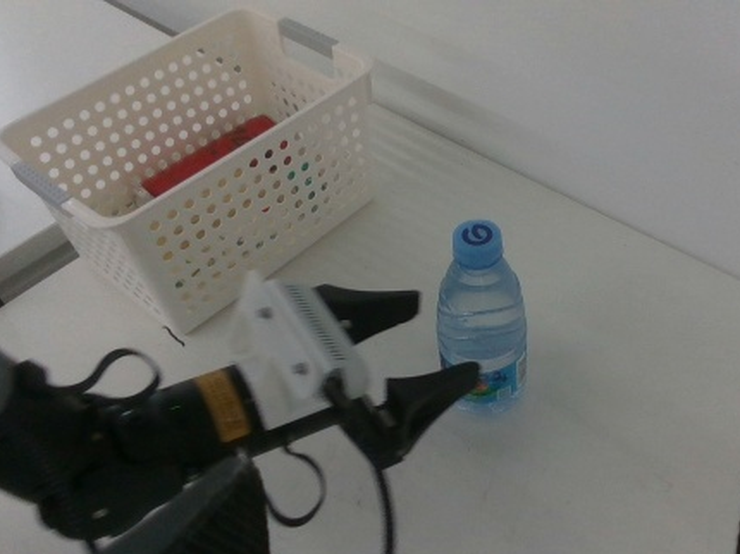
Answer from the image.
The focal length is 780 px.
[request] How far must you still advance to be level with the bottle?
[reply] About 37.0 cm
